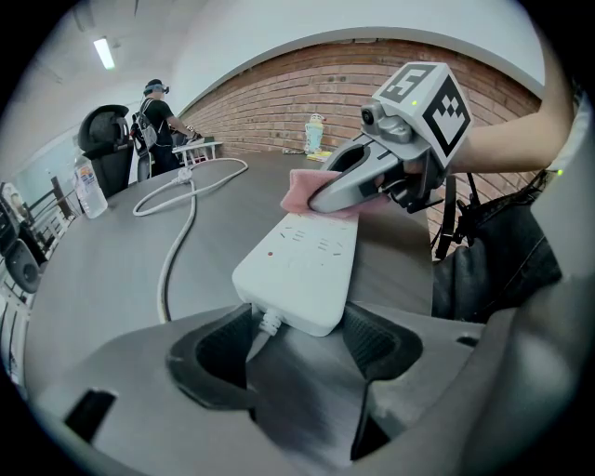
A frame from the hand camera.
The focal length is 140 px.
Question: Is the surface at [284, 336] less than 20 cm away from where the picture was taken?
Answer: yes

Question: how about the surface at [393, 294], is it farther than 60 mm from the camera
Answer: yes

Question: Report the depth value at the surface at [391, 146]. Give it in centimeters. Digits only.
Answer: 10.5

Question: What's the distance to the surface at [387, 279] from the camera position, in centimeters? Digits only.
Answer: 13.8

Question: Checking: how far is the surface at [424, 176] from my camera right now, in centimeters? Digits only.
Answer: 9.8

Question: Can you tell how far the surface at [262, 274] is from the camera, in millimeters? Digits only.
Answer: 98

